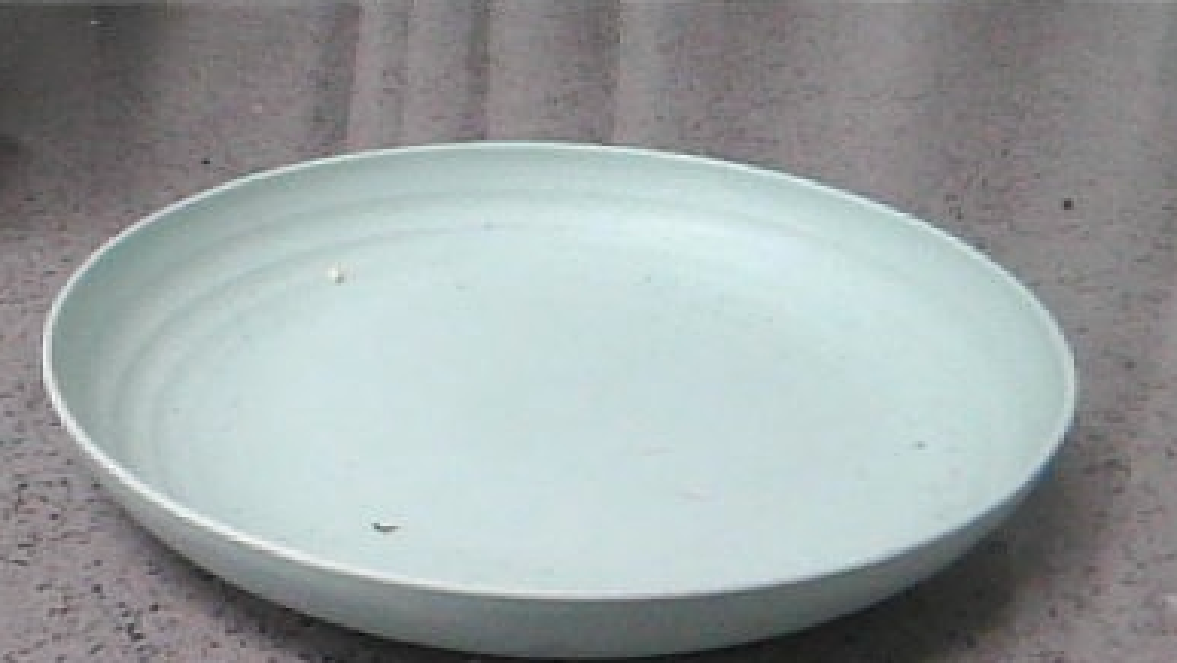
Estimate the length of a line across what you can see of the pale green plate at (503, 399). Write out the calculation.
Actual span ≈ 18.4 cm
Opposite edges: (53, 399), (1072, 399)
Apparent span = 1072 − 53 = 1019 px
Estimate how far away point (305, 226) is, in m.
0.368
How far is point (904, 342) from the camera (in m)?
0.325
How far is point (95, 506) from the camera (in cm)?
28.5
